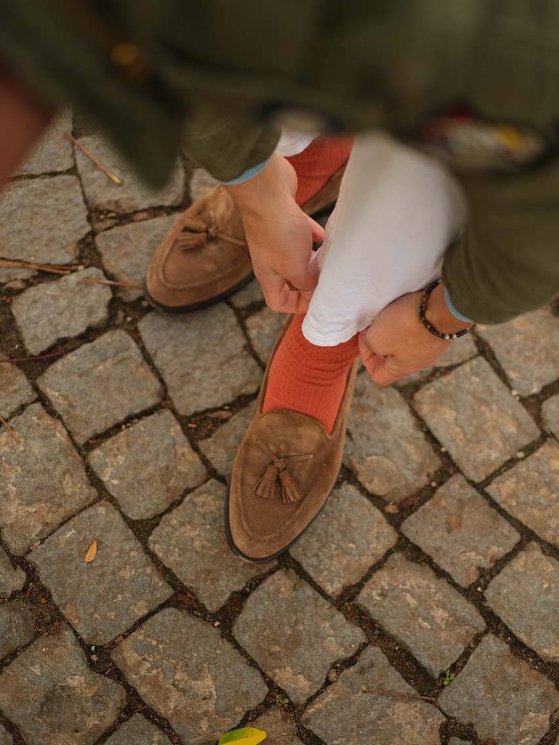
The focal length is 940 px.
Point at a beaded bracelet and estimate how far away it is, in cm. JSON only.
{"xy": [427, 322], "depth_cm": 77.2}
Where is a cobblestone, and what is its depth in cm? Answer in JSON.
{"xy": [99, 578], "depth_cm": 92.0}
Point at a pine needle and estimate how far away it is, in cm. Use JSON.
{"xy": [399, 694], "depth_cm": 90.9}
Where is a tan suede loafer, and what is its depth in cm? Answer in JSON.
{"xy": [281, 477], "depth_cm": 92.6}
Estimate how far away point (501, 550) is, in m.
0.967
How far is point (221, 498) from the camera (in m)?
0.966
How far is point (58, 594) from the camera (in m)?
0.912
